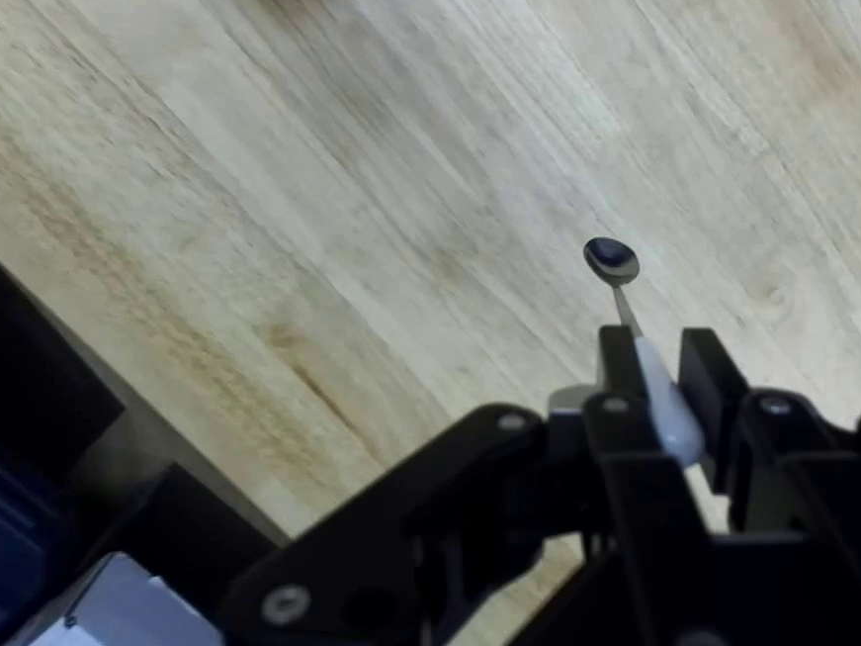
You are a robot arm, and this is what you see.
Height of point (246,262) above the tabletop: 0.0 inches
